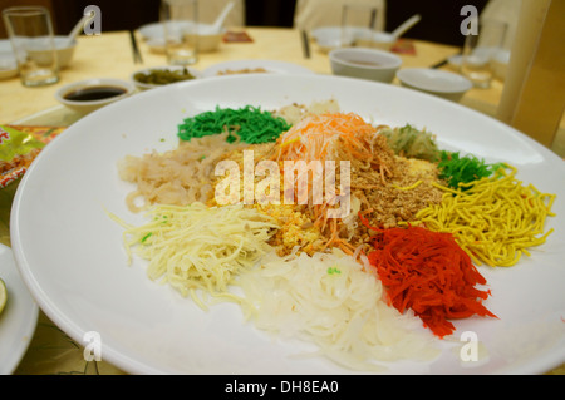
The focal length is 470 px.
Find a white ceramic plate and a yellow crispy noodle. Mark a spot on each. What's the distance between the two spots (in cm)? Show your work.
White ceramic plate: pixel (255, 65), depth ≈ 68.3 cm
Yellow crispy noodle: pixel (492, 217), depth ≈ 41.9 cm
Difference in the image plane ≈ 30.7 cm
Depth difference = 68.3 − 41.9 = 26.4 cm
Straight-line distance = √(difference in the image plane² + depth difference²) = √(30.7² + 26.4²) = 40.5 cm
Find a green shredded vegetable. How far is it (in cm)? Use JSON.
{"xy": [235, 124], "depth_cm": 51.5}
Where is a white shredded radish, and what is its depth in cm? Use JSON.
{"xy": [333, 309], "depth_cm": 34.0}
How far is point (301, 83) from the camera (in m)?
0.593
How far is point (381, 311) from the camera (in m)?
0.341
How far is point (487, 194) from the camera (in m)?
0.434
